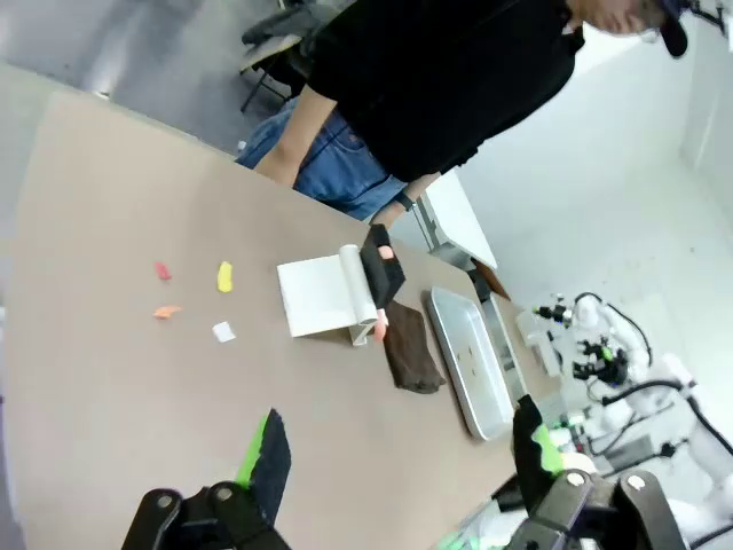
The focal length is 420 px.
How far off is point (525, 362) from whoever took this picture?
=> 7.1 ft.
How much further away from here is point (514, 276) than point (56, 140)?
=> 12.5 ft.
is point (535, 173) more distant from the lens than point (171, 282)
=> Yes.
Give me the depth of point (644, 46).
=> 6.6 ft.
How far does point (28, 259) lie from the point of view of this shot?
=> 0.9 ft.
